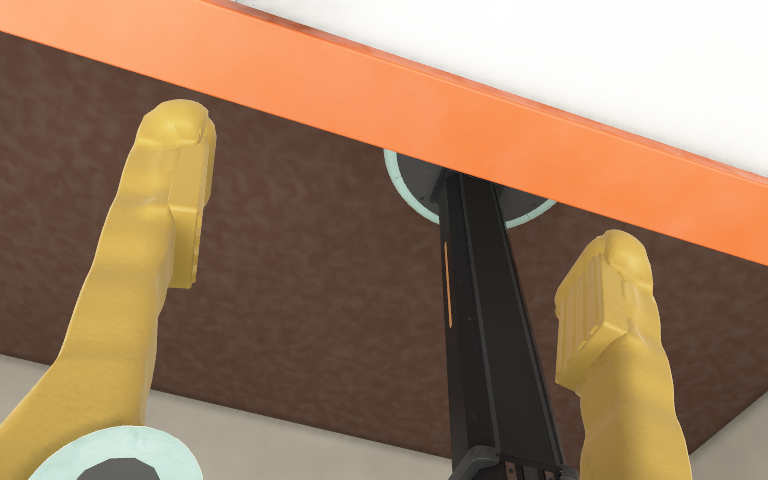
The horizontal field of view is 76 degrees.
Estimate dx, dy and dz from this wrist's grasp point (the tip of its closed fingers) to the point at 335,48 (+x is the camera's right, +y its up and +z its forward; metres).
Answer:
(-0.036, 0.115, 0.180)

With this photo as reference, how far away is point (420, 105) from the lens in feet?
1.095

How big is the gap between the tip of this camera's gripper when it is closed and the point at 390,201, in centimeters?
120.0

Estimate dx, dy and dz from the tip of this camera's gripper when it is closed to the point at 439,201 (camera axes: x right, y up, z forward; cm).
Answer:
(11.1, 7.3, 89.4)

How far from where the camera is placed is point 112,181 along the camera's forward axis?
1.351 meters

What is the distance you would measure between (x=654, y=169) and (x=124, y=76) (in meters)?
1.211

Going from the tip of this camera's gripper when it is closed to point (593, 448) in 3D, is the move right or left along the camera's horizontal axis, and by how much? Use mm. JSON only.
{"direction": "right", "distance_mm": 35}

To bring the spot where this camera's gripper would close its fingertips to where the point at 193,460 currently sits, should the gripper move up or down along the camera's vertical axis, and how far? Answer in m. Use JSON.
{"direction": "down", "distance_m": 0.033}

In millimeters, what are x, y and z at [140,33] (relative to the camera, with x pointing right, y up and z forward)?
(-157, 134, 318)

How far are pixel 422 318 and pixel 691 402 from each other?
1.015m

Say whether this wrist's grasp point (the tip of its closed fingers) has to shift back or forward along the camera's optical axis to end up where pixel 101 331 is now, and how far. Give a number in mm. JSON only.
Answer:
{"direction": "back", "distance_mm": 67}

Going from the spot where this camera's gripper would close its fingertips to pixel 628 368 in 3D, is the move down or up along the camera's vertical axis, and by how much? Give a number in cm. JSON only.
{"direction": "down", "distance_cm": 3.3}

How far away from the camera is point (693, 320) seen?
1505 mm

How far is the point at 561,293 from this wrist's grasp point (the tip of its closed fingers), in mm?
51

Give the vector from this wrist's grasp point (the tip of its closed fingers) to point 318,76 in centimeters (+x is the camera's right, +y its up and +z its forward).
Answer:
(-4.8, 10.1, 19.1)

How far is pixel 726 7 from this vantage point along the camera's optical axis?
1.011 ft

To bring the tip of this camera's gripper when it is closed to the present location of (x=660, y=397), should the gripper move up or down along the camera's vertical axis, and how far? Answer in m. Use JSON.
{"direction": "down", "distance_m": 0.038}

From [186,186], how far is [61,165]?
150.1 cm

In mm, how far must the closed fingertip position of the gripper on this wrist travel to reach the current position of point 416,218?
1226

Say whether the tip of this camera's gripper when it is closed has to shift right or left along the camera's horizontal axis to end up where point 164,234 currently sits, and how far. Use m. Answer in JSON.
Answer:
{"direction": "left", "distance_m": 0.045}
